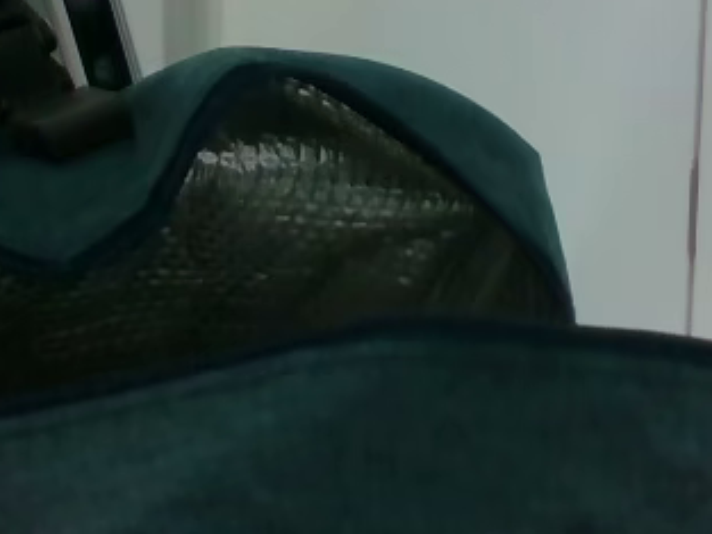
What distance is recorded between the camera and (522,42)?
767mm

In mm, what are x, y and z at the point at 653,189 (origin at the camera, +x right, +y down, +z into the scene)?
(148, -39, 687)

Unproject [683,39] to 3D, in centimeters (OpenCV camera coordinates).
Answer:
(15.6, -10.8, 65.4)

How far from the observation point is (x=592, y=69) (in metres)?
0.715

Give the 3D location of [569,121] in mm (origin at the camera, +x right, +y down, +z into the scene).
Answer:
(115, -78, 738)

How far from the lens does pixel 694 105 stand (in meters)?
0.654

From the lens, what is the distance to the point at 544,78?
752 mm

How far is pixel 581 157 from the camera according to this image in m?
0.733

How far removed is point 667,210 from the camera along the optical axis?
0.681 m

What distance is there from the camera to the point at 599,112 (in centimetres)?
71.6

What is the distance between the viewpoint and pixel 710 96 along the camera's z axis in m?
0.644

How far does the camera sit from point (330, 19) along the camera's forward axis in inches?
38.15
